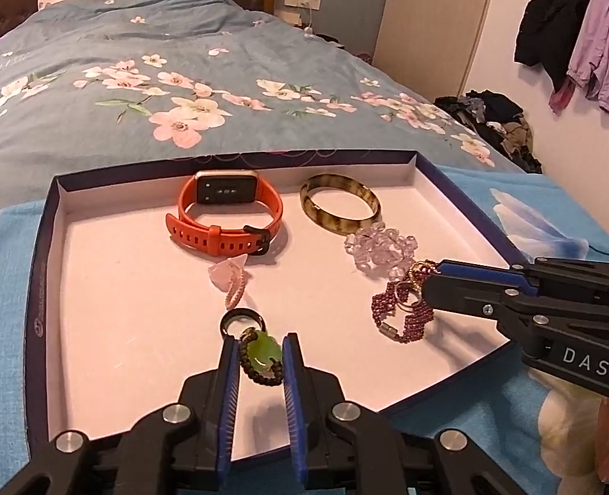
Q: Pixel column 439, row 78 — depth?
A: 73.7 inches
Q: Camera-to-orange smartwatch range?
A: 8.9 inches
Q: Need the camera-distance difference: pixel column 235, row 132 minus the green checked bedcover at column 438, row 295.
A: Not found
